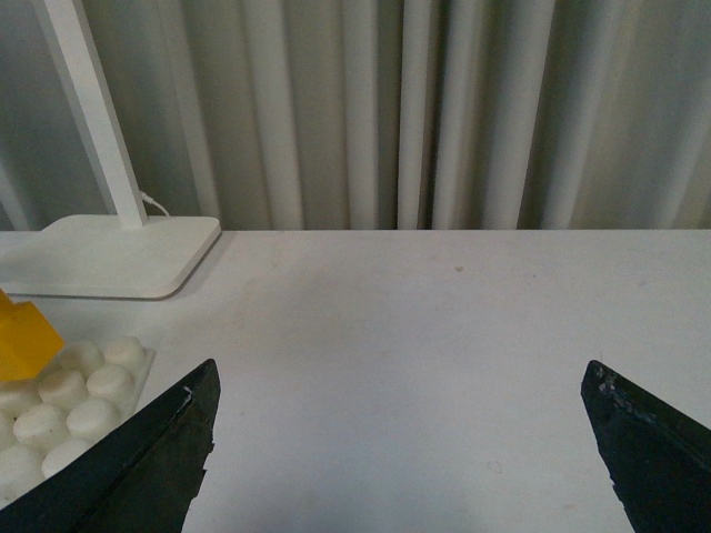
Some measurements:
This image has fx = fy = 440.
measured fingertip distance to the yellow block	252 mm.
